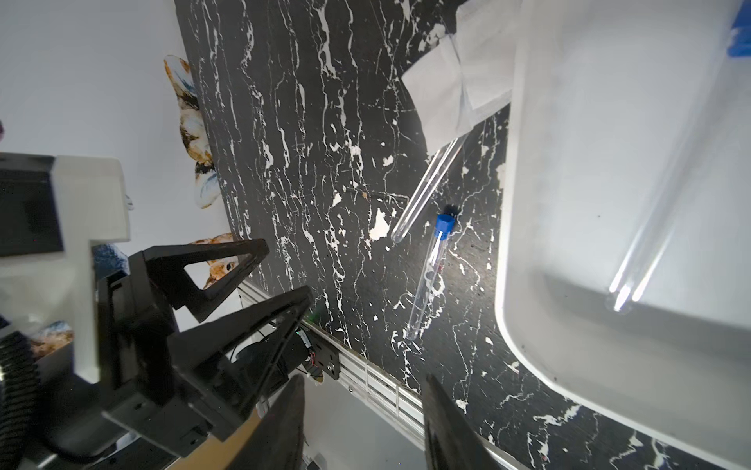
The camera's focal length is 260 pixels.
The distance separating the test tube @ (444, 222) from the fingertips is eighteen centimetres.
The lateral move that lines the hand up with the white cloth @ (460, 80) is seven centimetres to the right.
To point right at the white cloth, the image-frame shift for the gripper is up.
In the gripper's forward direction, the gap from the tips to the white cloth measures eighteen centimetres.
